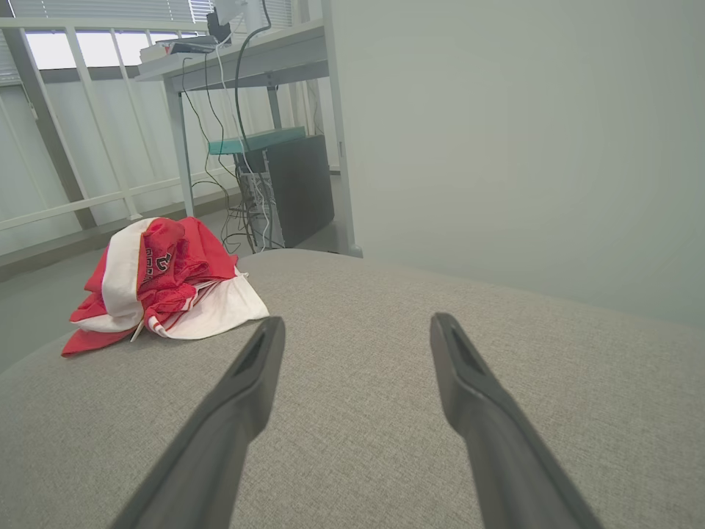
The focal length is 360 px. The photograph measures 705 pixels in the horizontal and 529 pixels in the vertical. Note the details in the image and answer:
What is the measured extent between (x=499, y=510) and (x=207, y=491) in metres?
0.050

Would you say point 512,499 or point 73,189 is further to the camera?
point 73,189

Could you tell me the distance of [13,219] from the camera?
195.2 cm

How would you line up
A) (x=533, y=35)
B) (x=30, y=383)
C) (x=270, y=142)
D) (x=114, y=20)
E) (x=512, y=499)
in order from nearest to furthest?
(x=512, y=499)
(x=30, y=383)
(x=533, y=35)
(x=270, y=142)
(x=114, y=20)

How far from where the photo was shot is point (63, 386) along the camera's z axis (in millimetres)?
354

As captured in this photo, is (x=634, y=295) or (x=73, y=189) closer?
(x=634, y=295)

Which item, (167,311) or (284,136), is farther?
(284,136)

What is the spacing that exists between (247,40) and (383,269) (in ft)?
2.689

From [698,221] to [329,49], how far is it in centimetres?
76.1

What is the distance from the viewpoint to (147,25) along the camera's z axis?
7.268 feet

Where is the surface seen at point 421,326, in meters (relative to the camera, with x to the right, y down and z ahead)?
(0.069, 0.063, 0.361)

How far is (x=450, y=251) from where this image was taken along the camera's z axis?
81.7 cm

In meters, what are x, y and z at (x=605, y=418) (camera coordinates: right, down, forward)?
(0.172, 0.104, 0.234)

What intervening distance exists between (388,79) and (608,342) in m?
0.654

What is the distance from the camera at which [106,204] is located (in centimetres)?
228.7

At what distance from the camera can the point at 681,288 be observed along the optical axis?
0.566m

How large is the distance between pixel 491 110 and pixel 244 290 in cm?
53.7

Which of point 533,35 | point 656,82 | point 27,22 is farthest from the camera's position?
point 27,22

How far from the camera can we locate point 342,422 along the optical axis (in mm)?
256

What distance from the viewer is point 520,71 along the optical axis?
0.612m

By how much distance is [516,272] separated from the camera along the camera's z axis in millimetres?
736

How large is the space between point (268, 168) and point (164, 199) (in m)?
1.337

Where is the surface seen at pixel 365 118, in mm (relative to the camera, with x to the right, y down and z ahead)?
(28, -326, 838)
